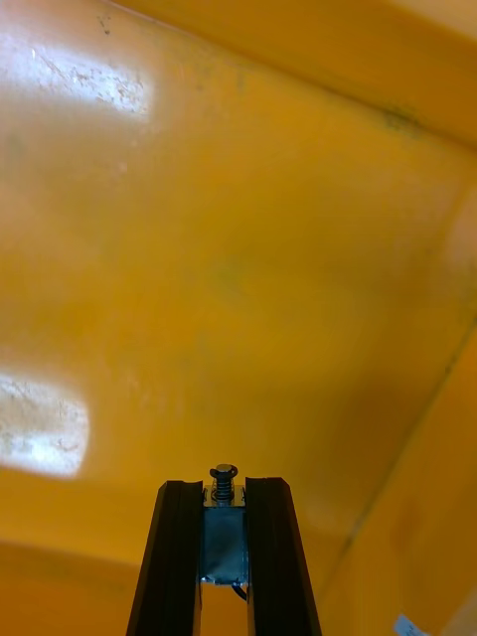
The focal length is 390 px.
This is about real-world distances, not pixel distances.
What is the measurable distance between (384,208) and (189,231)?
8.4 cm

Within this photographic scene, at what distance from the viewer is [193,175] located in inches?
6.30

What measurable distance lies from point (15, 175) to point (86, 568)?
0.21m

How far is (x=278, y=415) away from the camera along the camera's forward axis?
0.20 m

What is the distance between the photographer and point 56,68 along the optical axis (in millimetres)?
145

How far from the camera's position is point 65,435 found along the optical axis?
197mm

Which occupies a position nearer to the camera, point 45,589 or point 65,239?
point 65,239

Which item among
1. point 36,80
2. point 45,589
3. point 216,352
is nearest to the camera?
point 36,80

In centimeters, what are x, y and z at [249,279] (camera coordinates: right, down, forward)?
(0.9, -1.3, 17.5)

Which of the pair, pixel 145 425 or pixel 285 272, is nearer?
pixel 285 272

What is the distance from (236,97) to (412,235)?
95 mm

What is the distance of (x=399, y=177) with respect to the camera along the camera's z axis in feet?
0.54

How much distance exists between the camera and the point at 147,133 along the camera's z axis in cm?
15.4

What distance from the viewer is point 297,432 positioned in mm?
203

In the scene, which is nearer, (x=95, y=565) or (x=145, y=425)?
(x=145, y=425)

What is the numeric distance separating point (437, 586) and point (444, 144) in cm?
18.9

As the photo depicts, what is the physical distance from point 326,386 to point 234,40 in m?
0.15

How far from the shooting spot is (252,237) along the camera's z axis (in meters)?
0.17

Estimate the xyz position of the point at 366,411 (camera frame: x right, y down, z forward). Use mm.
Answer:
(71, 53, 201)

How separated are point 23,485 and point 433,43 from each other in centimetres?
27.6

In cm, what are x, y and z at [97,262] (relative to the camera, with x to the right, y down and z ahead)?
(-5.7, -2.0, 17.0)

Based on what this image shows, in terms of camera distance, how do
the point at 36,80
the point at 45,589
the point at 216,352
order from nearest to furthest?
1. the point at 36,80
2. the point at 216,352
3. the point at 45,589

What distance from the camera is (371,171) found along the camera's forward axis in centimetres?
16.3
